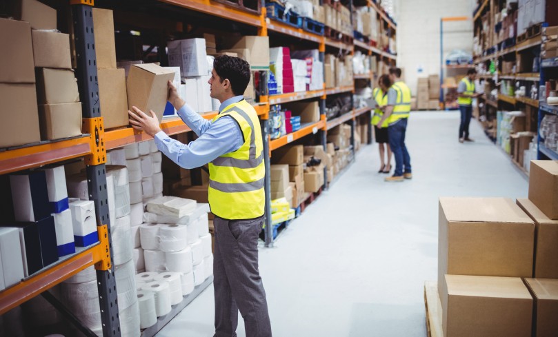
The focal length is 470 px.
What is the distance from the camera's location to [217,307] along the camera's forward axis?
2.88 metres

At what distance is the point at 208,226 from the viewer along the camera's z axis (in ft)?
13.5

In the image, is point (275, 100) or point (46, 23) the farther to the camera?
point (275, 100)

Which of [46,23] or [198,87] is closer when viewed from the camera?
[46,23]

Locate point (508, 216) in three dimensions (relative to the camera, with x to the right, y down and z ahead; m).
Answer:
(1.24, 0.26, 2.53)

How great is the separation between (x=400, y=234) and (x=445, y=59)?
17.7 meters

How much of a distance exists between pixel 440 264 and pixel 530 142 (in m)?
6.07

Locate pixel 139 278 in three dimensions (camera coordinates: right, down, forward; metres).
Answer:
(-1.00, 0.79, 3.37)

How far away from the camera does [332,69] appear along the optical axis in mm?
7391

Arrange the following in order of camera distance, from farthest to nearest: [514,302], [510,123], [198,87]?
[510,123] → [198,87] → [514,302]

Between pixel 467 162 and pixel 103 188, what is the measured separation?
7925mm

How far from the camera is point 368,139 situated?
41.1 feet

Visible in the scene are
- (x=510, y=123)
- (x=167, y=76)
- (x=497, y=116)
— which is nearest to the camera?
(x=167, y=76)

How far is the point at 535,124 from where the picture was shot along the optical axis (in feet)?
26.8

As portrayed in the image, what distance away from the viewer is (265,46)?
4.38 m

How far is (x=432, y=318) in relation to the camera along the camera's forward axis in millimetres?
2736

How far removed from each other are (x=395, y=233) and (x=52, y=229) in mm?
3798

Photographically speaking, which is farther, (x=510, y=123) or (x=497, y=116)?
(x=497, y=116)

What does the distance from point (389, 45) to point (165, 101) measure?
513 inches

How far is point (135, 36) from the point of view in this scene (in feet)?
12.0

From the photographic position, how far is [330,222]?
5602mm

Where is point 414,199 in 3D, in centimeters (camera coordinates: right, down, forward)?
(189, 43, 652)

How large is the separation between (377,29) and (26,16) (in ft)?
36.7
